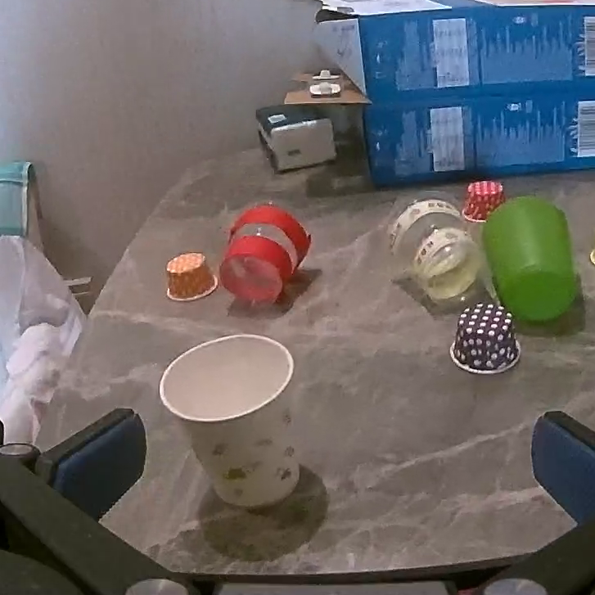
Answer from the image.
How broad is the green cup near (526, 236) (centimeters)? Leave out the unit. 6.4
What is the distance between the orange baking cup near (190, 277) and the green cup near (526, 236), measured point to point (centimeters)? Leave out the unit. 29.5
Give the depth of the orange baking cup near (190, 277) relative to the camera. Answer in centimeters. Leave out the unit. 54.4
